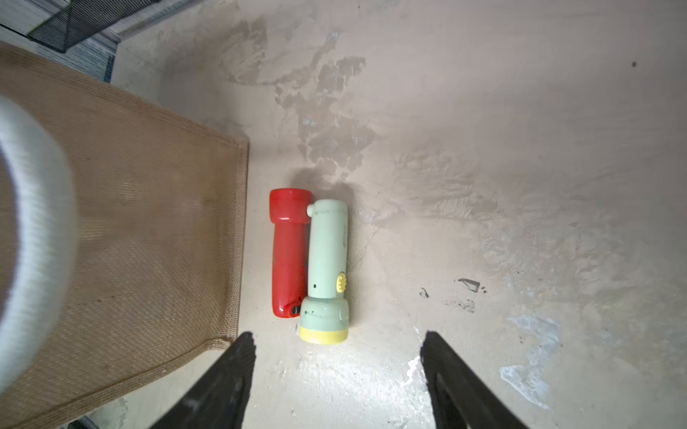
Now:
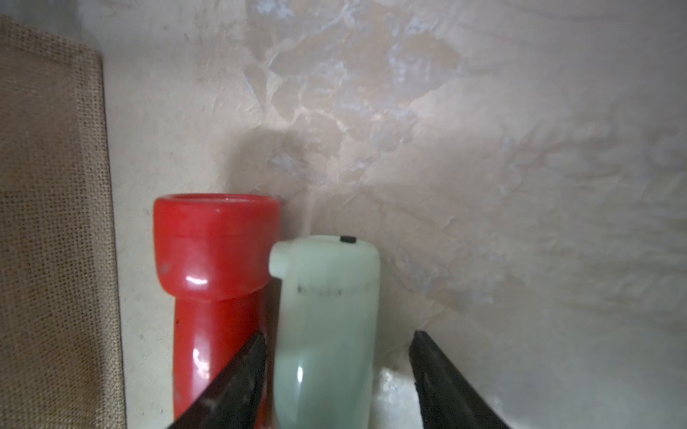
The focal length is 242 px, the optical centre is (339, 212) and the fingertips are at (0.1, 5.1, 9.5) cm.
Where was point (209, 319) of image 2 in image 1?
[287, 230]
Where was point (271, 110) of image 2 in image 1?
[308, 160]
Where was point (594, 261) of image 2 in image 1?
[426, 199]
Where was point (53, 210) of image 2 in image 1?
[224, 210]
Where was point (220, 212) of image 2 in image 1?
[292, 192]
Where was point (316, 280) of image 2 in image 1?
[322, 209]
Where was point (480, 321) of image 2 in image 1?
[391, 230]
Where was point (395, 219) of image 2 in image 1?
[357, 195]
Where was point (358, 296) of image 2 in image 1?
[335, 213]
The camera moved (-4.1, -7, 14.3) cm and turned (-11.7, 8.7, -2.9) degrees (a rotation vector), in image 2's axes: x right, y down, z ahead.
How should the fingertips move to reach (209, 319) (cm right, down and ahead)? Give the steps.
Match in image 1: (287, 230)
Lens distortion: small
Without the rotation = (287, 230) rotated by (11.7, -8.7, 2.9) degrees = (247, 176)
Shift in y = 176 − 319 = -143 px
Pixels from centre = 176 − 212 = -36 px
Depth = (focal length × move down − pixels from centre × move ahead) ÷ shift = (242 × (-7) − (-36) × 14.3) ÷ (-143) = (-1694 − (-514.8)) ÷ (-143) = -1179.2 ÷ (-143) = 8.2 cm
Right of the camera ≈ -4.5 cm
Down from the camera ≈ 3.4 cm
Offset = (right, down, depth) − fingertips = (-4.5, 3.4, 8.2) − (0.1, 5.1, 9.5) = (-4.6, -1.7, -1.3) cm
Between the fingers? no
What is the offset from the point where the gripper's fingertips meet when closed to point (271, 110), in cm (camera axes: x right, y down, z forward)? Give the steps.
Match in image 1: (308, 160)
Lens distortion: small, but non-square pixels can throw off triangulation
Estimated depth ≈ 11.7 cm
Right of the camera ≈ -3.3 cm
Down from the camera ≈ -4.6 cm
Offset = (right, down, depth) − fingertips = (-3.3, -4.6, 11.7) − (0.1, 5.1, 9.5) = (-3.4, -9.7, 2.2) cm
Between the fingers? no
